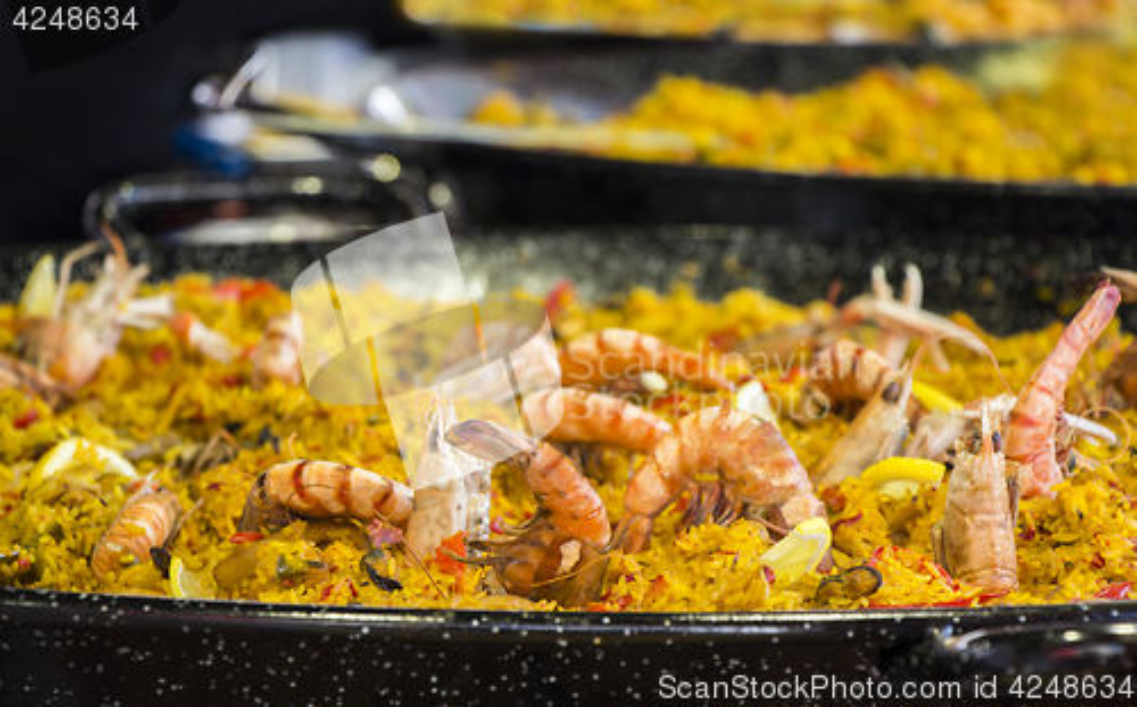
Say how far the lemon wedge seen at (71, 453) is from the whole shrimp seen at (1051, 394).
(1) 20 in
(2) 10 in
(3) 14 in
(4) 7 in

(1)

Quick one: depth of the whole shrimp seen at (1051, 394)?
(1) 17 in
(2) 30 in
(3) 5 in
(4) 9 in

(2)

